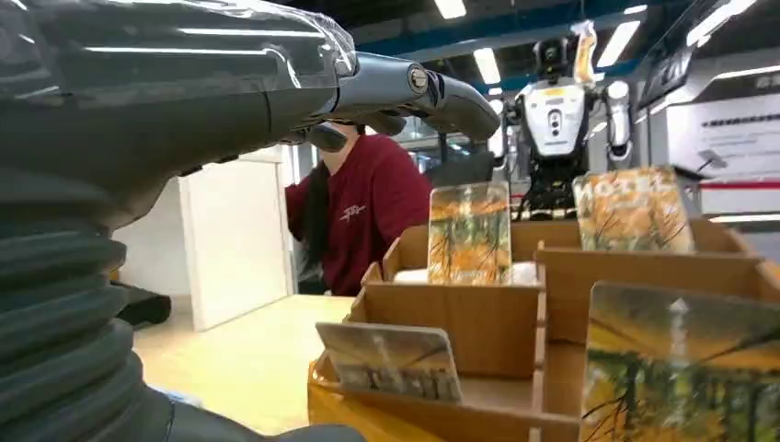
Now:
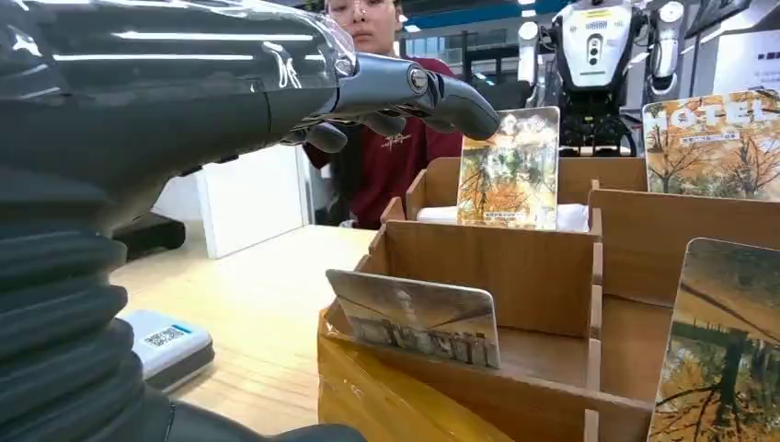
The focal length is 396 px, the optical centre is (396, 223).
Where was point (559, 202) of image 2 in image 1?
[514, 261]
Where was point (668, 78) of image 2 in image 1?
[623, 146]
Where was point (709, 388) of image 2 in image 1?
[618, 399]
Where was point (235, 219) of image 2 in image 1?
[221, 291]
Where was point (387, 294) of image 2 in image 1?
[366, 340]
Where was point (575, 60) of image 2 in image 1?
[539, 132]
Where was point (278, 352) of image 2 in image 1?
[266, 417]
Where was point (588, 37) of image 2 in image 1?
[548, 112]
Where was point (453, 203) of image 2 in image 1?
[424, 265]
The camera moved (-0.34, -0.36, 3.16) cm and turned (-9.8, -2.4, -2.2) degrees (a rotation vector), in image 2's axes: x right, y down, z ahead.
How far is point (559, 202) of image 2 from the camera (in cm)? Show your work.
In image 1: (514, 261)
Lens distortion: small
Without the rotation = (514, 261) rotated by (9.8, 2.4, 2.2) degrees = (532, 198)
Parallax in x = 532 - 559 = -27 px
Pixels from centre = 532 - 396 = 136 px
Depth = (focal length * move right - pixels from centre * move ahead) / parallax = (396 * (-0.34) - 136 * 3.16) / (-27) = (-134.64 - 429.76) / (-27) = -564.4 / (-27) = 20.9 cm
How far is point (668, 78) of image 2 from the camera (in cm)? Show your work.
In image 1: (623, 146)
Lens distortion: small
Without the rotation = (623, 146) rotated by (9.8, 2.4, 2.2) degrees = (662, 79)
Parallax in x = 662 - 668 = -6 px, too small to triangulate
Estimated depth: about 162.3 cm
